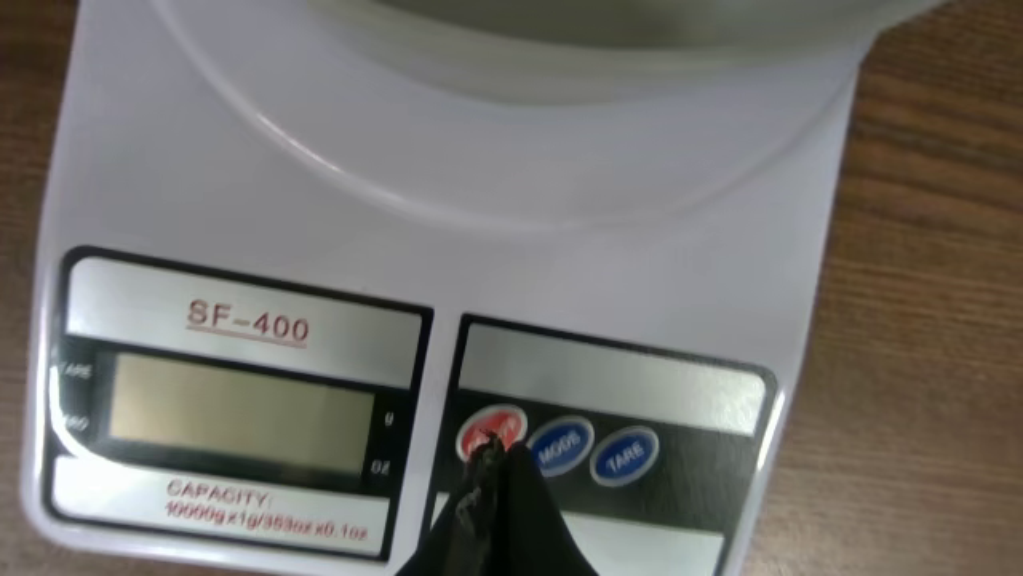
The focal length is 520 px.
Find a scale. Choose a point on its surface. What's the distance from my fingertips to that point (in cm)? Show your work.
Where the fingertips would meet: at (507, 473), depth ≈ 9.5 cm
Scale: at (317, 312), depth ≈ 10.1 cm
Ahead = object depth - fingertip depth = 10.1 - 9.5 = 0.6 cm
Right of the fingertips ≈ -3.7 cm
Down from the fingertips ≈ -2.9 cm
Total distance = √(ahead² + right² + down²) = √(0.6² + (-3.7)² + (-2.9)²) = 4.7 cm
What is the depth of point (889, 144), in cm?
13.6
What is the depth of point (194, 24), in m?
0.094
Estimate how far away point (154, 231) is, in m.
0.097
